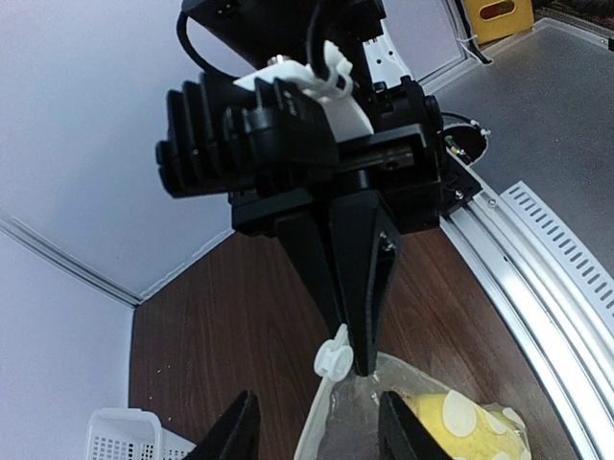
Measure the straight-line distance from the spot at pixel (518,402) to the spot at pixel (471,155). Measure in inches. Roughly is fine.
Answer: approx. 13 inches
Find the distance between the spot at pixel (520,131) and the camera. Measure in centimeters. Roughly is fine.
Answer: approx. 40 centimeters
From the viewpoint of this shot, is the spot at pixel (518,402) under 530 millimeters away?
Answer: yes
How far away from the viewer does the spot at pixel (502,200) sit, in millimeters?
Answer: approx. 366 millimeters
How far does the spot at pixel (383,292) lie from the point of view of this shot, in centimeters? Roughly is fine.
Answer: approx. 15 centimeters
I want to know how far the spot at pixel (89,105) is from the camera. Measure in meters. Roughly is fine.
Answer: approx. 0.45 meters
